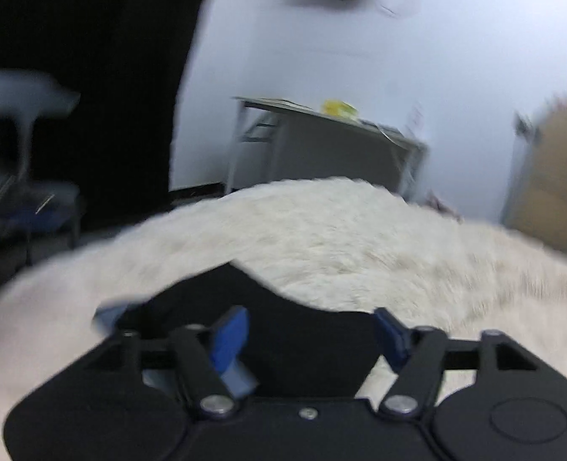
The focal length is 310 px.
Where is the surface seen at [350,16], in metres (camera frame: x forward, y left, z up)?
(1.593, -0.386, 1.346)

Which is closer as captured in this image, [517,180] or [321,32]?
[517,180]

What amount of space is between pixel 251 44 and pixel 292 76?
1.470ft

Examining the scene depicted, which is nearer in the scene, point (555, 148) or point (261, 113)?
point (555, 148)

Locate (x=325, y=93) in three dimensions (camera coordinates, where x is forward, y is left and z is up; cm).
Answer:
(178.7, -24.3, 84.7)

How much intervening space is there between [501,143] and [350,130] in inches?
33.03

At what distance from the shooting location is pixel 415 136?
1548 mm

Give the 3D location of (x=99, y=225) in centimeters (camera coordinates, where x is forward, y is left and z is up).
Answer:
(148.6, 100.0, 3.7)

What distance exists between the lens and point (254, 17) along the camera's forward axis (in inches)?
72.85

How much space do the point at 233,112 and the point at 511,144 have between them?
182.3 centimetres

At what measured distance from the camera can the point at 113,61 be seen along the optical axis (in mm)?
1132

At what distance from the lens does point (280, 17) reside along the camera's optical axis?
1842 millimetres

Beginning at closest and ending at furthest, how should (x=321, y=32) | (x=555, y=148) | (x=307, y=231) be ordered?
(x=307, y=231) < (x=555, y=148) < (x=321, y=32)

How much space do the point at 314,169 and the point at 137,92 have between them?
112.5 cm

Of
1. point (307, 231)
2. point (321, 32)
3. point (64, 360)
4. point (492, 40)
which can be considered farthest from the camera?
point (321, 32)

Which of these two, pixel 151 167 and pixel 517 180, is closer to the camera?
pixel 517 180

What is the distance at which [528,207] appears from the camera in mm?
1013

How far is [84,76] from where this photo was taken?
41.65 inches

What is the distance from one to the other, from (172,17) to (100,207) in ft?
3.417

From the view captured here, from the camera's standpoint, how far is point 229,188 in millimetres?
1857

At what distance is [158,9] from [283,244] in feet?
4.587

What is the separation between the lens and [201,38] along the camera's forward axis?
163.1 cm

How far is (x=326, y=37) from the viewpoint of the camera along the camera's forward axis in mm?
1705
